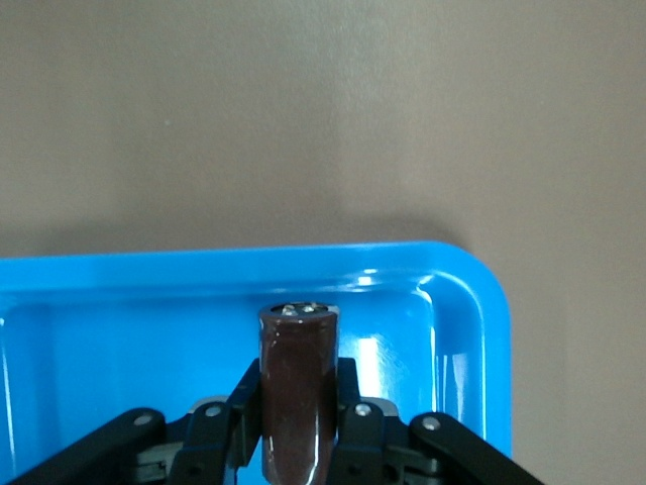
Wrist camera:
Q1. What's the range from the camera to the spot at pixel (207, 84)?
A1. The camera is 186 millimeters from the spot at pixel (207, 84).

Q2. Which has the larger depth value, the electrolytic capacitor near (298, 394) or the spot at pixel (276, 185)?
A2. I'd go with the spot at pixel (276, 185).

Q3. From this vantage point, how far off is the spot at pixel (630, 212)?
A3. Around 191 millimeters.

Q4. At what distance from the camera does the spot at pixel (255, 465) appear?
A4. Its depth is about 196 millimeters.

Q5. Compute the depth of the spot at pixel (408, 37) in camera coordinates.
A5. 185 millimeters from the camera.

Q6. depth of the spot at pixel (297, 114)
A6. Looks like 187 millimeters.

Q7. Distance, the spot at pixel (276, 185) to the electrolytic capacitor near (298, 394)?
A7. 101 millimeters or so.

